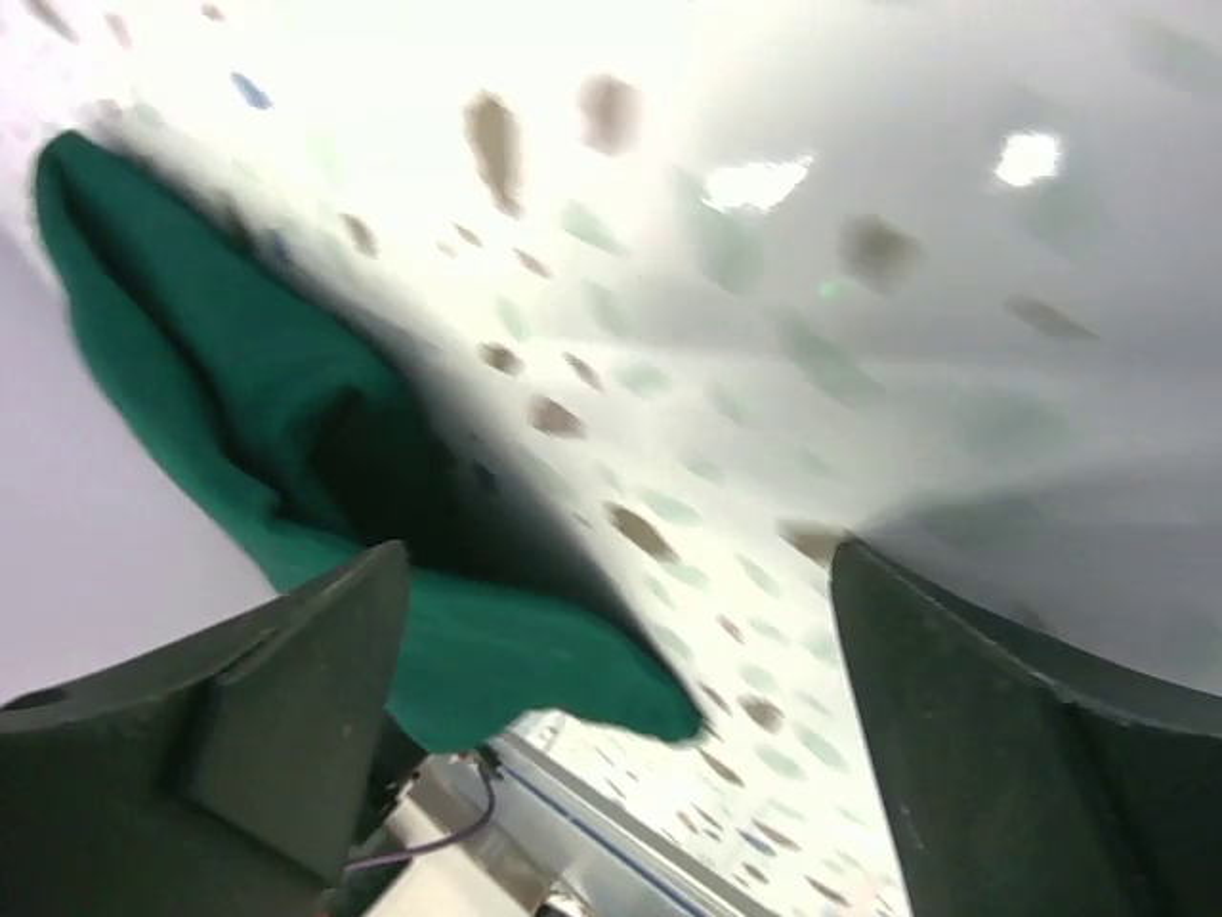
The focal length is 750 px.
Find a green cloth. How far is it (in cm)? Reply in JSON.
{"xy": [277, 419], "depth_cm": 21.8}
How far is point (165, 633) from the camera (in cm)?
78.9
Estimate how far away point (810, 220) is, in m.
0.106
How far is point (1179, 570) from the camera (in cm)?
10.3
